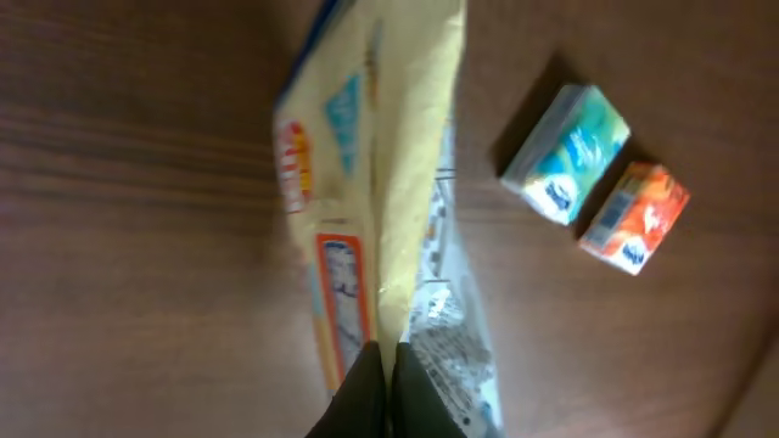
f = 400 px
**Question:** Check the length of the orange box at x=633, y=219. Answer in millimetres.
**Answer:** 81 millimetres

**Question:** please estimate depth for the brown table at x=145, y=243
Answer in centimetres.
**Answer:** 19.3 centimetres

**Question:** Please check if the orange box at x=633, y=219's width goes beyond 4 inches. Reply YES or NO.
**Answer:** NO

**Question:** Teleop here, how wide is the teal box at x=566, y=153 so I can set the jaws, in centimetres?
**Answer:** 5.2 centimetres

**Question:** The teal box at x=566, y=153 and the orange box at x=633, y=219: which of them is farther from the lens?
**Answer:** the orange box

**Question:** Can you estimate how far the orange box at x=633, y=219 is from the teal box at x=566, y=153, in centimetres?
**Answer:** 9.8 centimetres

